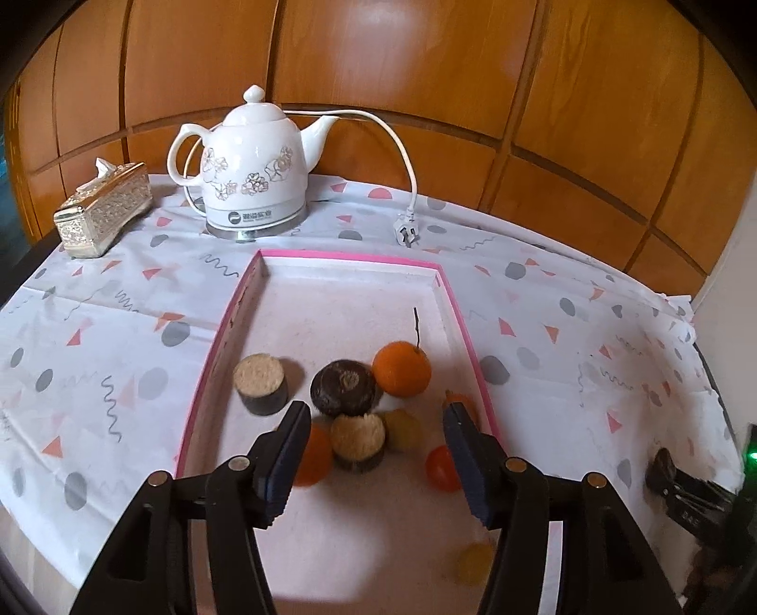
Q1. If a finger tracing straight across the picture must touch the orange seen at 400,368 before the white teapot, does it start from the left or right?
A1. right

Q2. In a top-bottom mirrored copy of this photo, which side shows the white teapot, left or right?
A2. left

